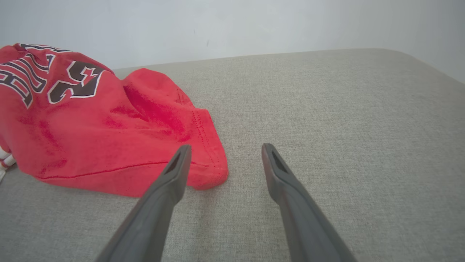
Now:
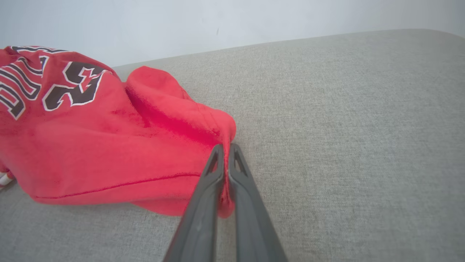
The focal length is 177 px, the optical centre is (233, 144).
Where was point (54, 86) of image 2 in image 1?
[58, 81]
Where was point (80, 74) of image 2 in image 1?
[82, 73]
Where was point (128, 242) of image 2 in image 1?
[129, 207]
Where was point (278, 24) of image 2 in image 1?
[263, 40]
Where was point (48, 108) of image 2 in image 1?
[52, 101]
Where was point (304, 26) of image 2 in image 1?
[285, 43]
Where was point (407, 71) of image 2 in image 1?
[361, 81]
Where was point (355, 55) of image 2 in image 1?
[322, 68]
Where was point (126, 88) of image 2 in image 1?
[125, 86]
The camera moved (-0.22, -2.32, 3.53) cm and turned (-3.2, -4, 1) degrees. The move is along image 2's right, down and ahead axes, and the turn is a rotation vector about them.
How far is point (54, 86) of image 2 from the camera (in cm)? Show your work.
In image 1: (58, 81)
Lens distortion: too large to triangulate
Depth ≈ 20.8 cm
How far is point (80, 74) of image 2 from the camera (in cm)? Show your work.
In image 1: (82, 73)
Lens distortion: too large to triangulate
Depth ≈ 22.1 cm
